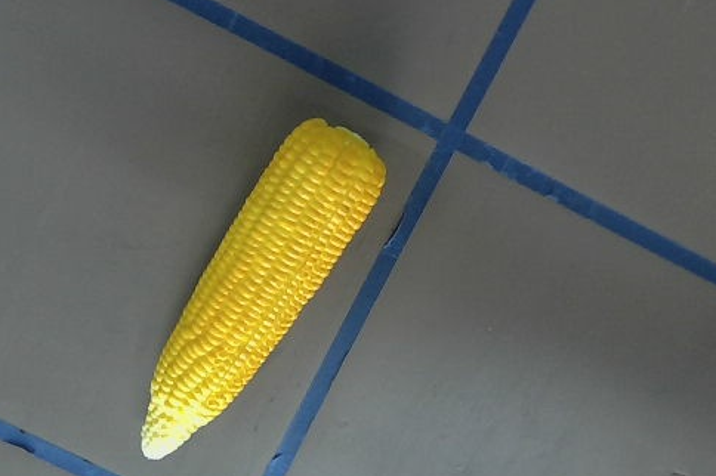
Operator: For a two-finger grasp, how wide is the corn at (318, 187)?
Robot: 4.6 cm, roughly.
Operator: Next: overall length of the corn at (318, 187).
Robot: It's about 18.3 cm long.
